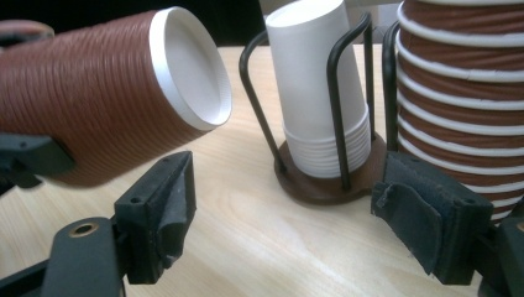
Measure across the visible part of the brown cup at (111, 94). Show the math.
Real size ≈ 7.1 cm
Edges: (94, 26), (130, 168)
Apparent size = √((130 − 94)² + (168 − 26)²) = 146 px
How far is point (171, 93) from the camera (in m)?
0.112
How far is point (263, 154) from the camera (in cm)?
31.0
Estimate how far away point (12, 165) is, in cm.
12.9
